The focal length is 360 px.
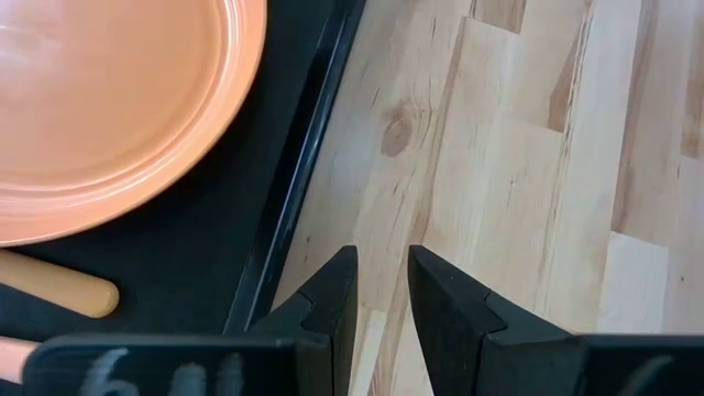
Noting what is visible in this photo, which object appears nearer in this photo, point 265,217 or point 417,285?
point 417,285

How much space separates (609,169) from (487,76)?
0.106 metres

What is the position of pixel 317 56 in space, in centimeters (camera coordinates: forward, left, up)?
(22.9, 2.4, 9.3)

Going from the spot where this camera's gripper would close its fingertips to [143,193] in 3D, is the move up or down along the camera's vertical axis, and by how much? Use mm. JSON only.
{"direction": "up", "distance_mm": 23}

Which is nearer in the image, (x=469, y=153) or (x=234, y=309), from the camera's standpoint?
(x=234, y=309)

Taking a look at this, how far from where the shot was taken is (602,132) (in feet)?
0.812

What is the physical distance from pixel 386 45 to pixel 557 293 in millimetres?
195

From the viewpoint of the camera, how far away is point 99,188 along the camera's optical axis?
0.632ft

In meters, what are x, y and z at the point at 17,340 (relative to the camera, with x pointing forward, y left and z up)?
(0.174, 0.167, -0.069)

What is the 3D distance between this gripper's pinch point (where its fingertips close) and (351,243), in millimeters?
105

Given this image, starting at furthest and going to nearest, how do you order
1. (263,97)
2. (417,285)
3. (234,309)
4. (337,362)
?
1. (263,97)
2. (234,309)
3. (417,285)
4. (337,362)

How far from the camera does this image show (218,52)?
0.216 m

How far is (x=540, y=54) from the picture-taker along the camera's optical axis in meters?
0.253

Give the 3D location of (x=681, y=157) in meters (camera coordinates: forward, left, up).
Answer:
(0.251, -0.232, 0.031)

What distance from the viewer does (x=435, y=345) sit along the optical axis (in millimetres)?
82

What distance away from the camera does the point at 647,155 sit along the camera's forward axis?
248mm

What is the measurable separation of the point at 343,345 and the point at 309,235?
14.5 cm

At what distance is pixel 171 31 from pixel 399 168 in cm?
16.5

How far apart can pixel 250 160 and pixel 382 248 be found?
0.311 feet

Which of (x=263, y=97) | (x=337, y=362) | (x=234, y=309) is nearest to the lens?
(x=337, y=362)

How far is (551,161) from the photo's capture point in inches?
9.40

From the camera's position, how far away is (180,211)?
20.2 centimetres

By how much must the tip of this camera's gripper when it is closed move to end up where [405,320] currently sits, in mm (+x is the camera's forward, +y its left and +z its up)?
(100, -20, -51)

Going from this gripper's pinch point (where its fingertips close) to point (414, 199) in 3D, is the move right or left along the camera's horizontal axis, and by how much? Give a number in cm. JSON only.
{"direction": "right", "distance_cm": 2.7}

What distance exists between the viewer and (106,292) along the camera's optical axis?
0.183 m

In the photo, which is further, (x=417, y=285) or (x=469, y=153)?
(x=469, y=153)

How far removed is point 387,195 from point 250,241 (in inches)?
3.40
